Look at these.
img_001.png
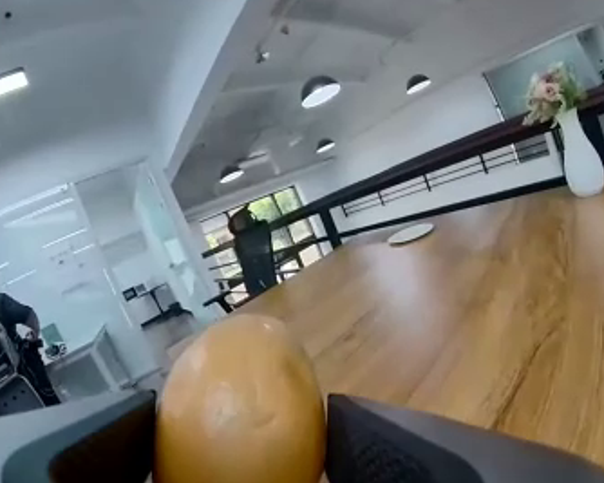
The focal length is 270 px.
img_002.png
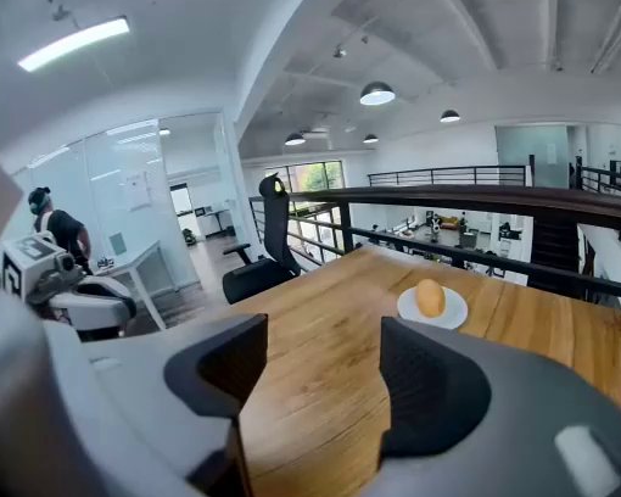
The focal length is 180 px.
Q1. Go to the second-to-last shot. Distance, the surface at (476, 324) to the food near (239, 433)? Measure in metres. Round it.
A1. 0.41 m

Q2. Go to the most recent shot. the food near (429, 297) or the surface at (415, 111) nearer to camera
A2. the food near (429, 297)

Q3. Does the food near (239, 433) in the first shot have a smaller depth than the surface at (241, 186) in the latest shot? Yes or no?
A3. yes

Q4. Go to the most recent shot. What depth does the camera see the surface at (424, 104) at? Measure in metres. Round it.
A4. 4.09 m

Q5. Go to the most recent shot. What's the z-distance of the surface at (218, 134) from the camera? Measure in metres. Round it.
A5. 2.58 m

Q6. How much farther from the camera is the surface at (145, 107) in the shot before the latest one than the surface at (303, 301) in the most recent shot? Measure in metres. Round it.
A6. 2.53 m

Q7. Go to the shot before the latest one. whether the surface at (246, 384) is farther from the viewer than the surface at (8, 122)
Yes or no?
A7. no

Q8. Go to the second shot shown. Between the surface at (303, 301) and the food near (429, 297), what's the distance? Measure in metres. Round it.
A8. 0.33 m

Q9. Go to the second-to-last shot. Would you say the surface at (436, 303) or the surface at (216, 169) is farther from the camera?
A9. the surface at (216, 169)

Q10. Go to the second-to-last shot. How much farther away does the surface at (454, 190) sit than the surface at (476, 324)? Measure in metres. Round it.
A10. 5.56 m

